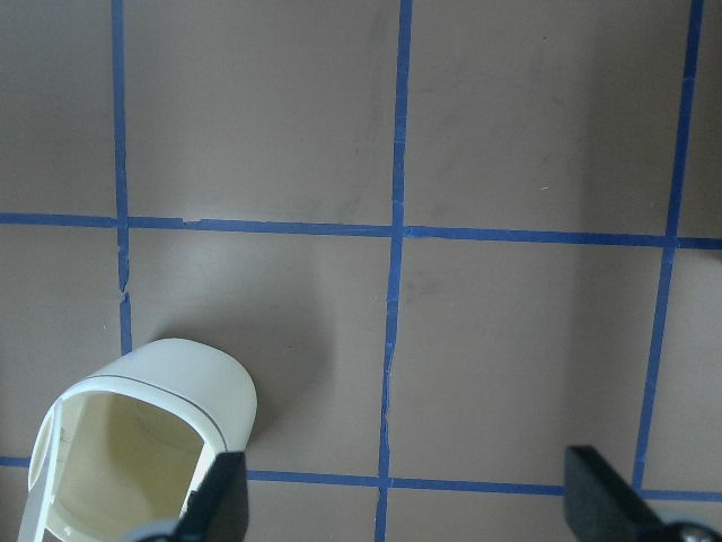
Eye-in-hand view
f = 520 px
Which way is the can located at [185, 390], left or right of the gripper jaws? left
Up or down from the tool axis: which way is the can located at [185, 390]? down
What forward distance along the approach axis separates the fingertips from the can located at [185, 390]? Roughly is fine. ~21 cm
